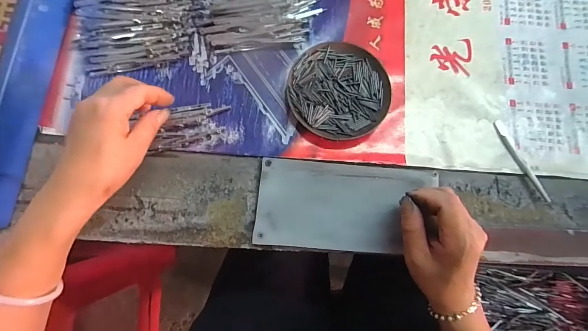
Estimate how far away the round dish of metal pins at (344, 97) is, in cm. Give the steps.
Edges: (285, 90), (391, 90)
Real size ~ 12.2 cm
Size in pixels = 391 - 285 = 106 px
Focal length ~ 340 px
Depth = focal length * real size / size in pixels = 340 * 12.2 / 106 = 39.1 cm
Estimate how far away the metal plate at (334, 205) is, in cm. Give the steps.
Edges: (260, 171), (437, 185)
Real size ~ 19.2 cm
Size in pixels = sqrt((437 - 260)**2 + (185 - 171)**2) = 178 px
Depth = focal length * real size / size in pixels = 340 * 19.2 / 178 = 36.7 cm
